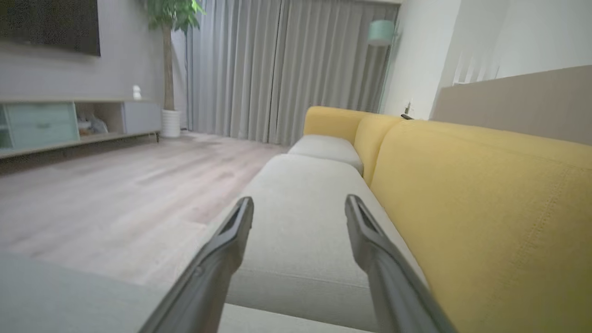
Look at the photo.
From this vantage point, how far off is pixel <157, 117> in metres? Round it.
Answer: 2.6 meters
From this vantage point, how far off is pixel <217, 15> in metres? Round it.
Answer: 3.2 meters
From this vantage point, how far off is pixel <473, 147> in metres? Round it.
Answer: 0.5 meters
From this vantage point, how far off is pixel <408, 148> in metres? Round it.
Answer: 0.9 meters
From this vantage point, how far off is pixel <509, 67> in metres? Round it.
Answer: 1.2 meters
